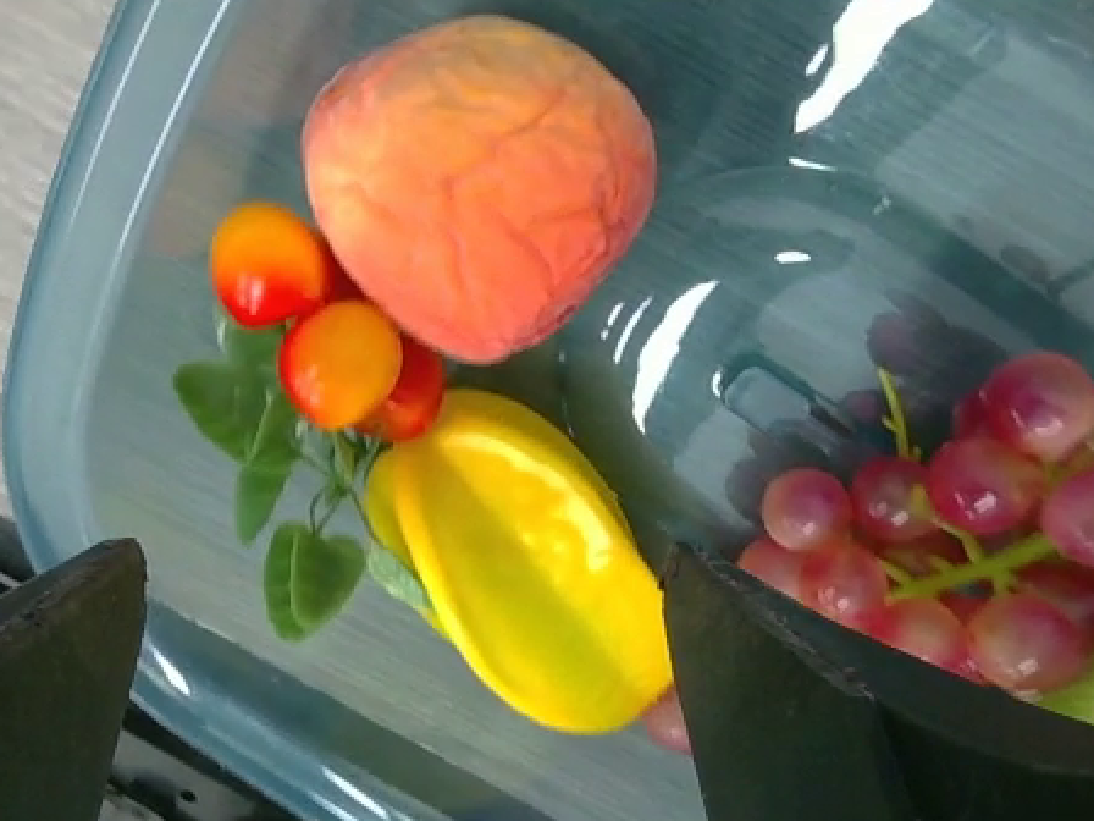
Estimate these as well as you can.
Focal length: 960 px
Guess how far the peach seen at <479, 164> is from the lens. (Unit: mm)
The camera is 163 millimetres from the peach seen at <479, 164>.
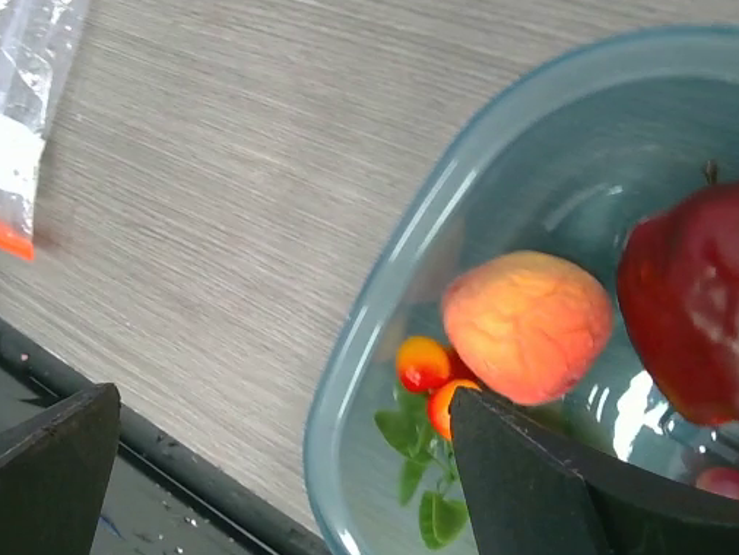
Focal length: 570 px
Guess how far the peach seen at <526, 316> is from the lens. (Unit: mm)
The camera is 220 millimetres from the peach seen at <526, 316>.
